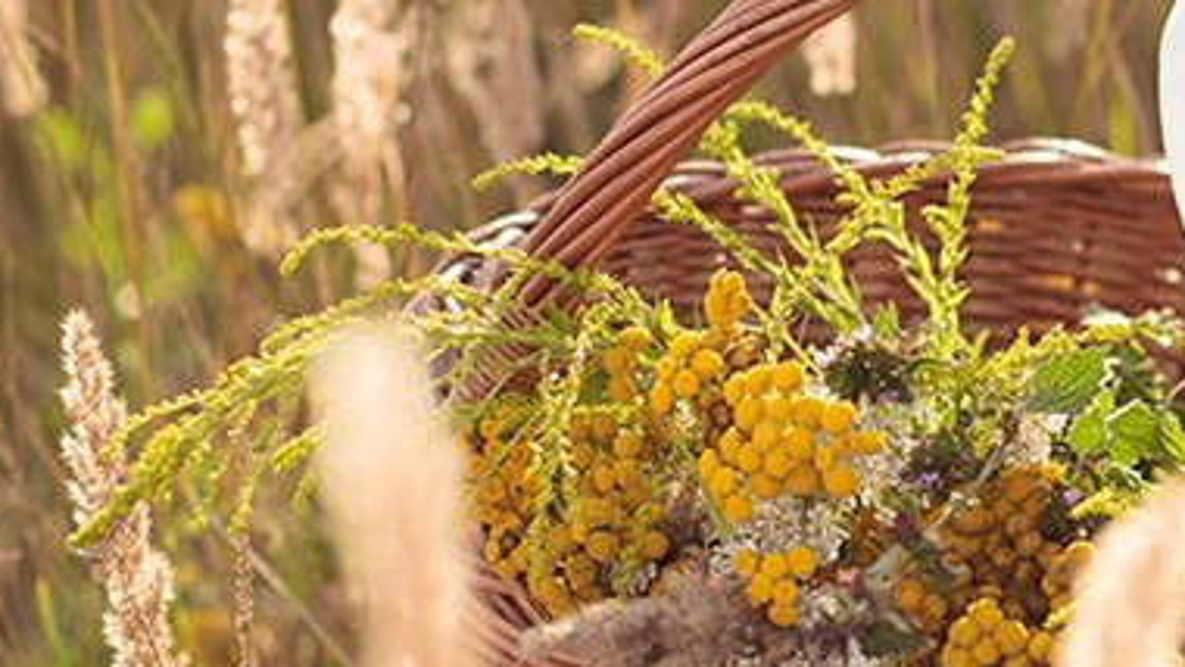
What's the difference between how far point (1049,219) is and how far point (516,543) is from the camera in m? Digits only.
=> 0.34
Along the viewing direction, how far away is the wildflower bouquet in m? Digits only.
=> 1.50
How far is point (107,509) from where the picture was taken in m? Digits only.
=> 1.36
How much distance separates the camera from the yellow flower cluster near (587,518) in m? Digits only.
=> 1.48
